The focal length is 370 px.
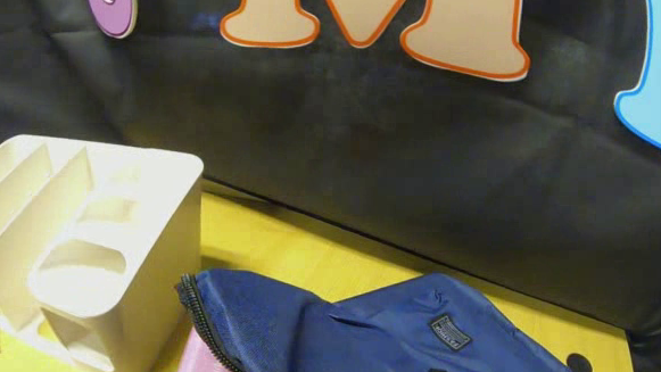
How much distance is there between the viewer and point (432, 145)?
1.476 feet

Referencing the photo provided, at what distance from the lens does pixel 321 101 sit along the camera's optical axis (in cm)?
46.5

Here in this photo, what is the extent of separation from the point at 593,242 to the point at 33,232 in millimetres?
746

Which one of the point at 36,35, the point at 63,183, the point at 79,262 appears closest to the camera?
the point at 79,262

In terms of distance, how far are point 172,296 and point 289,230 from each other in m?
0.272

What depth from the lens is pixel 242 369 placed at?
0.431 feet

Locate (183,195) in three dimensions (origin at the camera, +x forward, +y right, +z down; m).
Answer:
(0.356, -0.152, 0.008)

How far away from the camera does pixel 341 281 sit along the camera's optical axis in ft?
1.684

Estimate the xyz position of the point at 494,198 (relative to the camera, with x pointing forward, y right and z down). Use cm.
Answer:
(45.8, 22.3, 1.3)

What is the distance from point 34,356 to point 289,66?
518mm

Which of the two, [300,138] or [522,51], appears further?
[300,138]

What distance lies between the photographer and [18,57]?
506 millimetres

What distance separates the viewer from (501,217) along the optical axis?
0.469 meters

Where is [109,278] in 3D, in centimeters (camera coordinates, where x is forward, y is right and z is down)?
(28.5, -20.7, 9.4)

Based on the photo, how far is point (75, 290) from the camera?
240mm

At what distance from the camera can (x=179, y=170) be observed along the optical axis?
397 millimetres

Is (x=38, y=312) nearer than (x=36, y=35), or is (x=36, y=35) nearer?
(x=38, y=312)

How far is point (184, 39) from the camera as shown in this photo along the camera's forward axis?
450 millimetres

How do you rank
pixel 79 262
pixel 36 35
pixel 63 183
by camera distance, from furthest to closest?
pixel 36 35 > pixel 63 183 > pixel 79 262

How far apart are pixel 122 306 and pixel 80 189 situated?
269 millimetres

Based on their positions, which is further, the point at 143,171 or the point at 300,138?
the point at 300,138

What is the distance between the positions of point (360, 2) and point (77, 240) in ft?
1.345

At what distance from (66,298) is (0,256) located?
0.150 metres
